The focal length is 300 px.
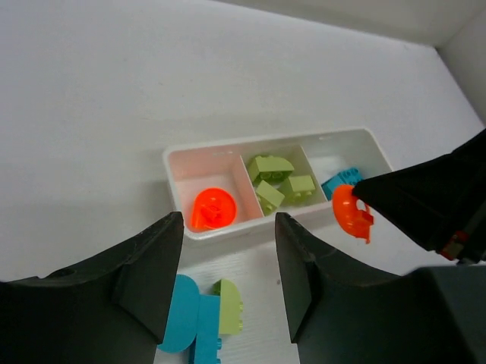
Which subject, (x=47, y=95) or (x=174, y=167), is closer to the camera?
(x=174, y=167)

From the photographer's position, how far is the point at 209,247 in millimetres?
320

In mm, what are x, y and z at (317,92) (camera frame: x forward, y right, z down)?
(499, 122, -159)

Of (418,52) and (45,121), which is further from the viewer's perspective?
(418,52)

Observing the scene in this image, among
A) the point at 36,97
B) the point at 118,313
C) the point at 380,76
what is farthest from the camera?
the point at 380,76

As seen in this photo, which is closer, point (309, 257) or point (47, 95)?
point (309, 257)

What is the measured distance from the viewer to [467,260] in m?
0.175

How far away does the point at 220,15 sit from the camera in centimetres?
50.9

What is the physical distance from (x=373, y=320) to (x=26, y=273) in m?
0.301

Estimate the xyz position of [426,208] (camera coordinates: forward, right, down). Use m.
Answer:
(0.192, 0.119, 0.014)

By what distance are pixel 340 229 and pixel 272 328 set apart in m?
0.156

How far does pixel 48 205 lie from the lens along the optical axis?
287 mm

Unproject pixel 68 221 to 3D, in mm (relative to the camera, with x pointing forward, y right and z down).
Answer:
(286, -171, 35)

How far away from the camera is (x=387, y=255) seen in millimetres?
392

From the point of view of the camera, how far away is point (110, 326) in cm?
6.7

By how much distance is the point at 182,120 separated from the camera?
15.10 inches

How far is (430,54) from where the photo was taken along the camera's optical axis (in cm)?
71.2

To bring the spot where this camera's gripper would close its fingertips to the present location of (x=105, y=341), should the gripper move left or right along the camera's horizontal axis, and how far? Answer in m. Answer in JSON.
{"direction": "left", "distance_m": 0.026}

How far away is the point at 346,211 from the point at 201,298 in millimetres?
147

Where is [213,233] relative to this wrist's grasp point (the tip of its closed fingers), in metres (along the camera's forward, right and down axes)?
(0.113, -0.021, 0.025)

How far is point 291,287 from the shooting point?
11.1cm

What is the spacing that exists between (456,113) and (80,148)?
706 millimetres

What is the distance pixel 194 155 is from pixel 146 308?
0.227 m

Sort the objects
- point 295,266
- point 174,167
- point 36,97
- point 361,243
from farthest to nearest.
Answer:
point 361,243, point 36,97, point 174,167, point 295,266

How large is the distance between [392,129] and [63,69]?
0.512 metres

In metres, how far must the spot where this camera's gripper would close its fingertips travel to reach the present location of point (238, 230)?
0.131

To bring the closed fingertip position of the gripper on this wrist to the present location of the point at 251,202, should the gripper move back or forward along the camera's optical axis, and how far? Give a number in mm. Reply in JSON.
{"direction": "forward", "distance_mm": 178}
